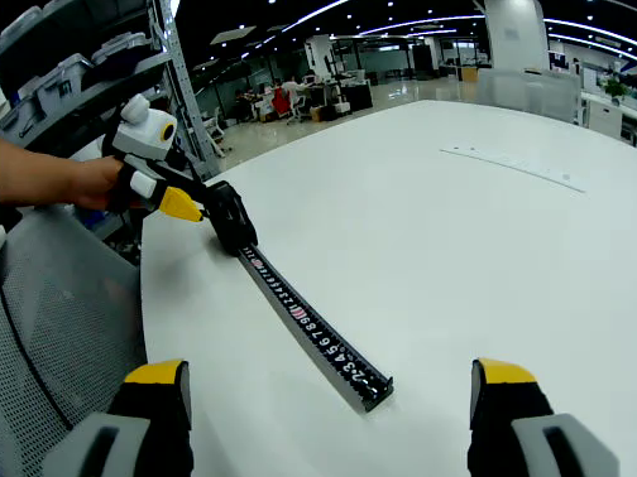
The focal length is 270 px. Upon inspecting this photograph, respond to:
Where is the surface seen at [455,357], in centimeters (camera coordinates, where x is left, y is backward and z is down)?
(-9.8, -16.0, 8.6)

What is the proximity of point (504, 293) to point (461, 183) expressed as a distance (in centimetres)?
21.7

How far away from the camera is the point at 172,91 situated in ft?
4.085

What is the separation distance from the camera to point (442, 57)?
16.161 feet

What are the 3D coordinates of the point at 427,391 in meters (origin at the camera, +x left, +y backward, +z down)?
(-0.072, -0.147, 0.103)

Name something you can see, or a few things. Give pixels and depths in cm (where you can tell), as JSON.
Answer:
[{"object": "mesh chair", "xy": [38, 331]}, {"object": "blade", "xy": [309, 324], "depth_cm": 21.1}, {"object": "case", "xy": [229, 217], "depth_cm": 31.6}]

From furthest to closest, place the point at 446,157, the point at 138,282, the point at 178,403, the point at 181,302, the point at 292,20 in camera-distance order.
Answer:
the point at 292,20, the point at 446,157, the point at 138,282, the point at 181,302, the point at 178,403

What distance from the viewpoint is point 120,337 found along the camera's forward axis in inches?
9.35

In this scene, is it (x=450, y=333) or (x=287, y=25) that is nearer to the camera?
(x=450, y=333)

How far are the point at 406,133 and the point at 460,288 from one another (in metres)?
0.515

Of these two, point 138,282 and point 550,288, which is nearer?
point 550,288

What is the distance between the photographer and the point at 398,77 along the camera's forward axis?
5.475 meters

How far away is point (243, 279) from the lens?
0.961 ft

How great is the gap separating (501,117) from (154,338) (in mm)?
968

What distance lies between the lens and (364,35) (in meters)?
5.048

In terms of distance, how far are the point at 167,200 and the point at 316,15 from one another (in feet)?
22.107

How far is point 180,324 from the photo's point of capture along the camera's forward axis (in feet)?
0.829

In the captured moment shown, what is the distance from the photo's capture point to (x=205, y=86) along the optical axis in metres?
5.243
